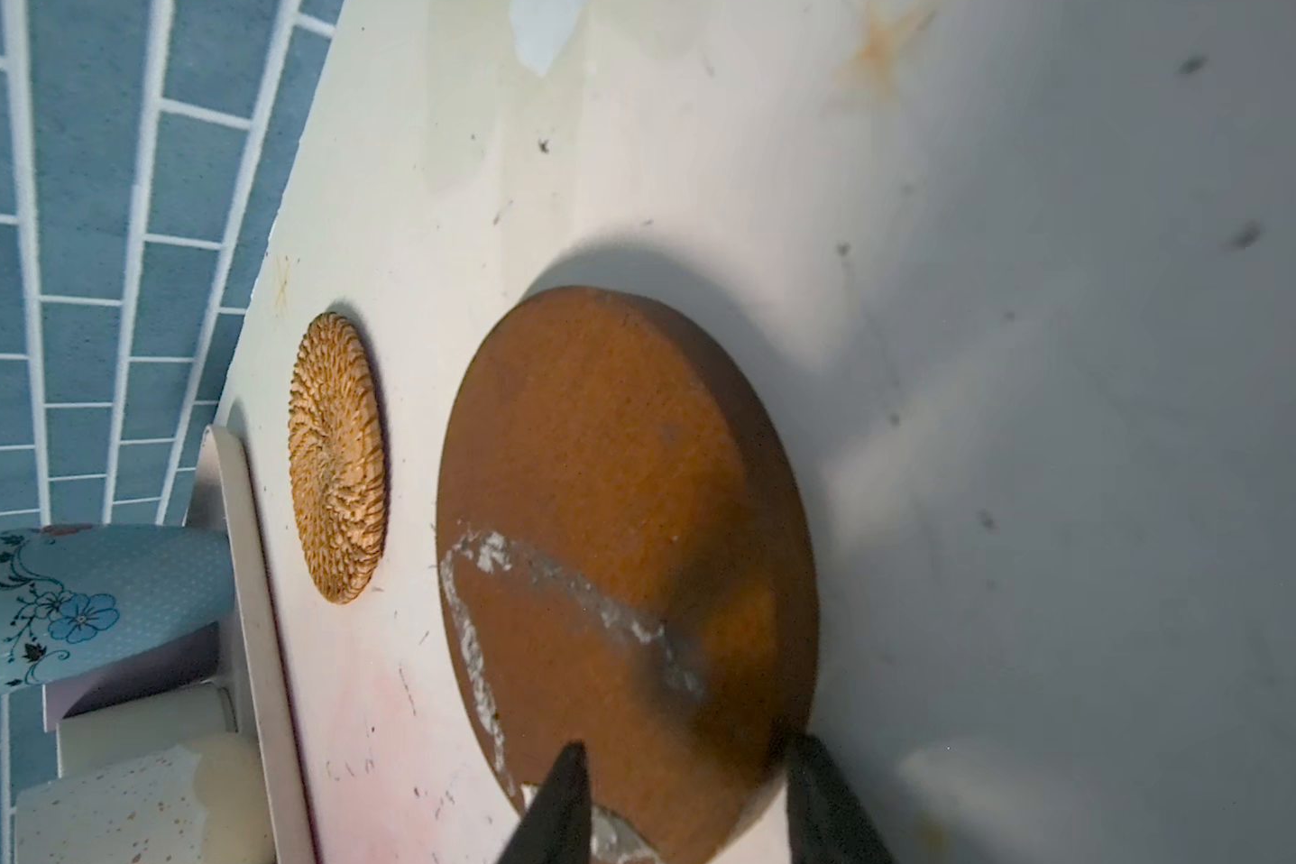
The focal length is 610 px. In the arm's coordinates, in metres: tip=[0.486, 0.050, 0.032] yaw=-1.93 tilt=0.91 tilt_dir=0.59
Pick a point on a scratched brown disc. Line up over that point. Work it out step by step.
Scratched brown disc: pixel (599, 514)
Going straight down, the gripper lands at: (702, 758)
Offset right in the picture ~ -0.024 m
Offset up in the picture ~ 0.035 m
Picture right, in the arm's axes = (cos(yaw), sin(yaw)) = (cos(-1.93), sin(-1.93)) = (-0.352, -0.936)
Picture up, in the arm's axes = (-sin(yaw), cos(yaw)) = (0.936, -0.352)
Move = offset right * picture right + offset up * picture up = -0.024 * (-0.352, -0.936) + 0.035 * (0.936, -0.352) = (0.041, 0.010) m
Goal = tip + move = (0.486, 0.050) + (0.041, 0.010) = (0.527, 0.060) m
Length of the move = sqrt(0.041**2 + 0.010**2) = 0.042 m
Lined up to begin with (within 0.02 m)? 0.042 >= 0.02, so no
